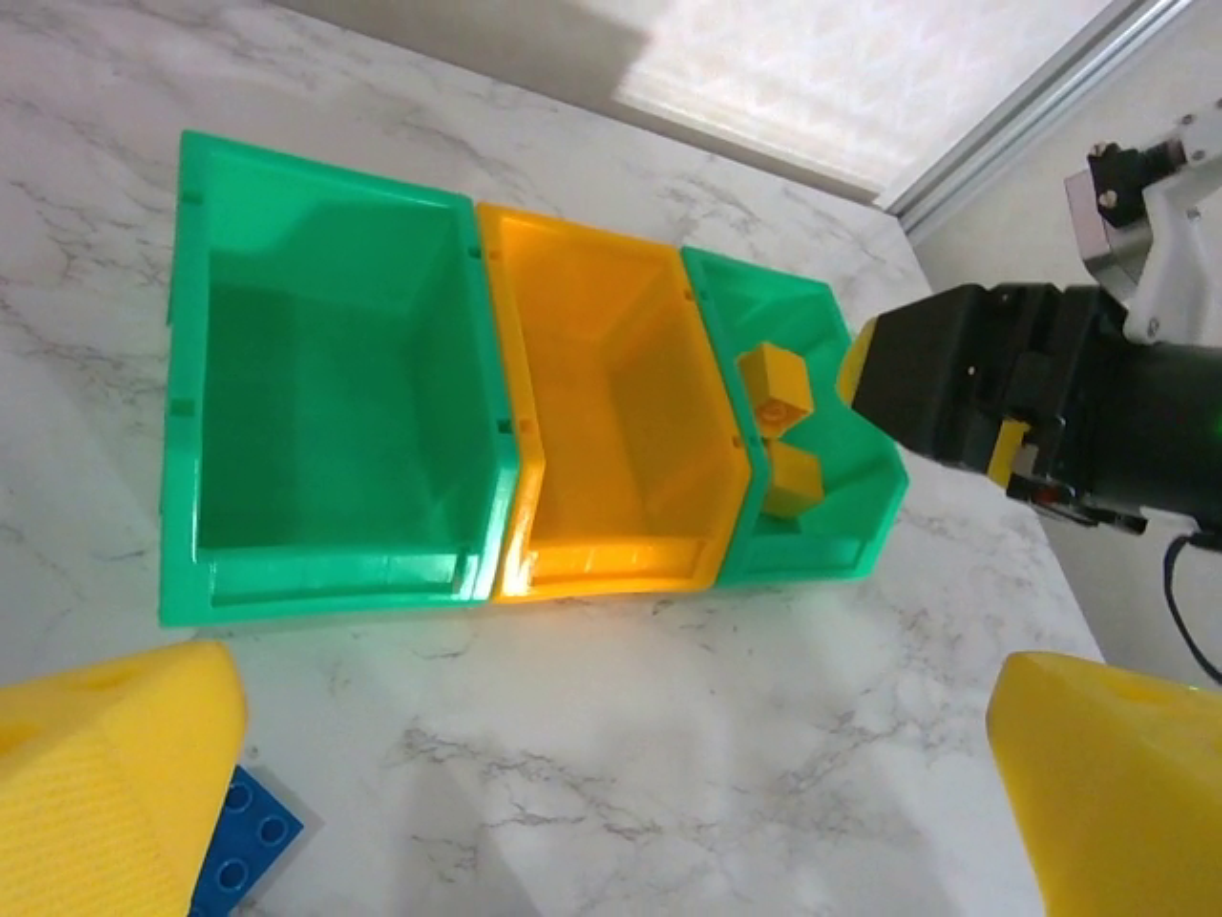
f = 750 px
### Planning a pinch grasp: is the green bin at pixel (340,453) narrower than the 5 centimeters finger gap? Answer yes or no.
no

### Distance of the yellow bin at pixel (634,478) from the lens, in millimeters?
418 millimeters

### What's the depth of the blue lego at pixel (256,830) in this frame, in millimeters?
242 millimeters

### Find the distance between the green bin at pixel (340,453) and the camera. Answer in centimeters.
33.9 centimeters

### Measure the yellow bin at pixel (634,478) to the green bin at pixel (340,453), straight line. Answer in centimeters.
15.8 centimeters

